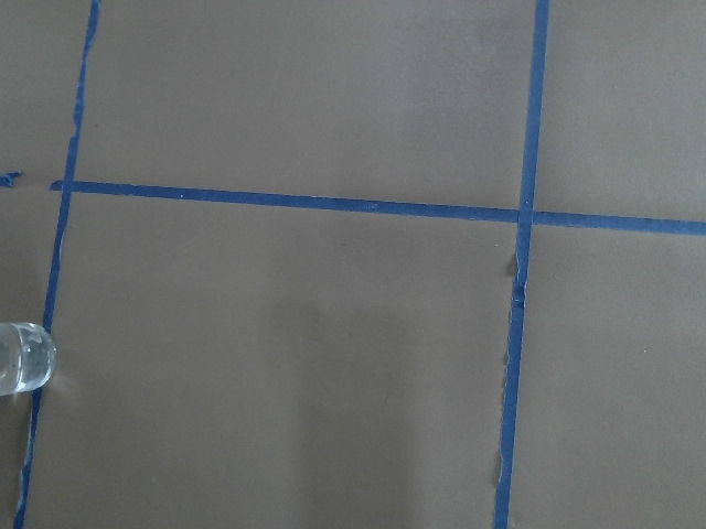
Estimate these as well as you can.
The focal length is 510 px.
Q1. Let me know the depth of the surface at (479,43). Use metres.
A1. 0.416 m

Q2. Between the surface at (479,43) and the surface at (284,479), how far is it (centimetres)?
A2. 38.8 cm

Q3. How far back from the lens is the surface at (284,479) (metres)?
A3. 0.411 m

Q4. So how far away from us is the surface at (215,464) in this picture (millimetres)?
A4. 421 mm

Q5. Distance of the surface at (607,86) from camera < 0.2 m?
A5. no

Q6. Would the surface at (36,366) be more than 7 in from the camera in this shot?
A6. yes

